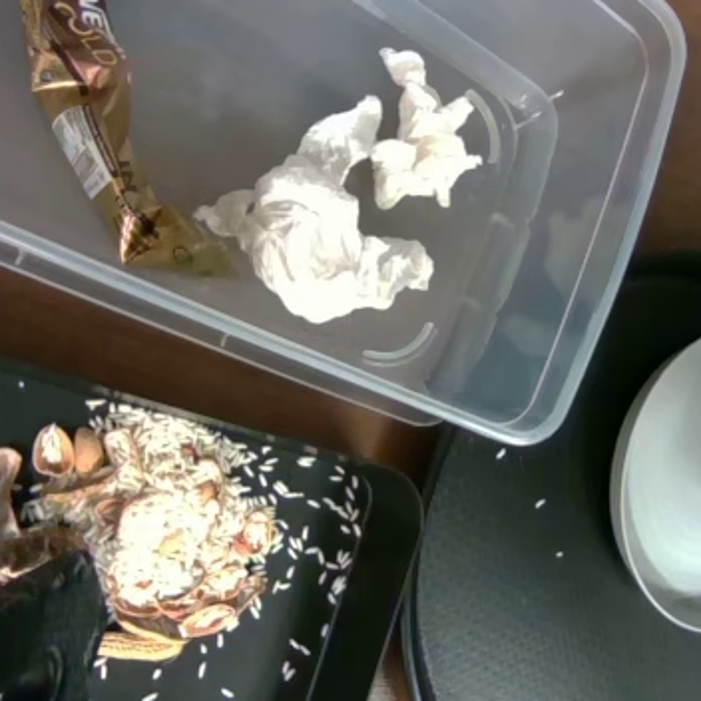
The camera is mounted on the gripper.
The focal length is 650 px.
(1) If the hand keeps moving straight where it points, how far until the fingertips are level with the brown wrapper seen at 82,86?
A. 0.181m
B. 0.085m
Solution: A.
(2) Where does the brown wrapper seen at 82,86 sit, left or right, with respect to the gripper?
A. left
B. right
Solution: A.
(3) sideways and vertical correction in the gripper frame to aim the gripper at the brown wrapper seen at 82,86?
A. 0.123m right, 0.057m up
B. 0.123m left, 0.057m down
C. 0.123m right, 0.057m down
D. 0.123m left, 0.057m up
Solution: D.
